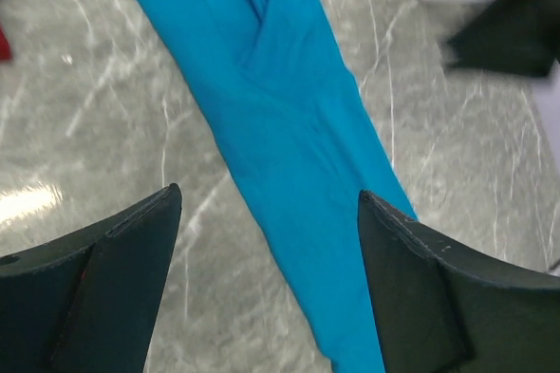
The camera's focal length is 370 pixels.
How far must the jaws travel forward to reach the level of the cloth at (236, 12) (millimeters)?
291 mm
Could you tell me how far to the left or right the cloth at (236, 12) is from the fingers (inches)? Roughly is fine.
Left: 2 in
